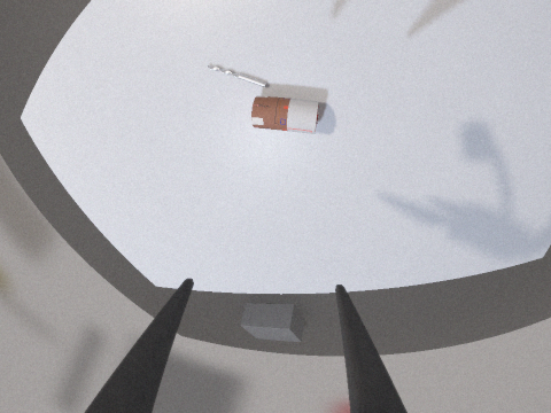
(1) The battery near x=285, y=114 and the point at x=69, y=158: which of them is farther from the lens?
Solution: the point at x=69, y=158
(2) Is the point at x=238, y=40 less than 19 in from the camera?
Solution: yes
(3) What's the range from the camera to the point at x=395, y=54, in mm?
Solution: approximately 174 mm
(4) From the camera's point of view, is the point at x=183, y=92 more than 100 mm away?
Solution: yes
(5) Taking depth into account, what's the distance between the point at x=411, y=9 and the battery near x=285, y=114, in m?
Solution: approximately 0.160 m
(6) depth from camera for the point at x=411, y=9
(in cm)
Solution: approximately 14.0 cm
